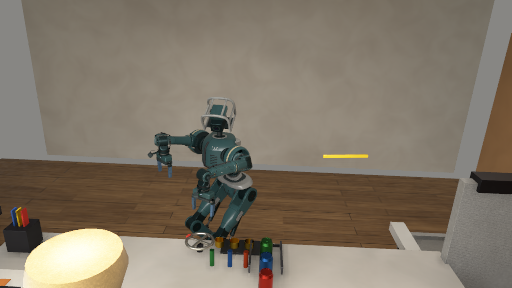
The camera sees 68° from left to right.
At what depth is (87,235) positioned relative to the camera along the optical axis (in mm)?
919

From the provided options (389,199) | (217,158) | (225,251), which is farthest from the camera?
(389,199)

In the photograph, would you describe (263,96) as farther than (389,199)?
Yes

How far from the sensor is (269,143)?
16.111 ft

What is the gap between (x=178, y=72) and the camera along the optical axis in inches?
182.23

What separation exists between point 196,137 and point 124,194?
1.803 m

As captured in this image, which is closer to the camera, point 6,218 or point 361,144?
point 6,218

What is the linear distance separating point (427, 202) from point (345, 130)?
4.208 ft

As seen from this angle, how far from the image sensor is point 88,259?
0.835 m

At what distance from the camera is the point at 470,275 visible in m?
2.001

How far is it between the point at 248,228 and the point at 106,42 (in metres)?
2.816

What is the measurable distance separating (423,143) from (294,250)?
3451 mm

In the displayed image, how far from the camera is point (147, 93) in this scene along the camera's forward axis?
4.733 meters

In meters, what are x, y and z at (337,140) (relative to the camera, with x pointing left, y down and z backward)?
(-1.048, -0.045, -4.866)

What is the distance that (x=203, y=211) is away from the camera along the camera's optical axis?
2.855 m

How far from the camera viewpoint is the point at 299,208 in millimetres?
3961

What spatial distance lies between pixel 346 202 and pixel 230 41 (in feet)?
7.491

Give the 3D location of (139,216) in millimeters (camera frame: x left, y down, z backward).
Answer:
(1142, 711, -3708)

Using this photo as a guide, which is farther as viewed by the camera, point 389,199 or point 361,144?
point 361,144

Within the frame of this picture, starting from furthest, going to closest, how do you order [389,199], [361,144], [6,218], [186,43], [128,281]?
[361,144] → [186,43] → [389,199] → [6,218] → [128,281]

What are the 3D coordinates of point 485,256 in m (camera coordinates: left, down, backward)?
(-1.187, 0.582, -1.957)

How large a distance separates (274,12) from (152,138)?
2206 mm

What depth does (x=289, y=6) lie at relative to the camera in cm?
432.5
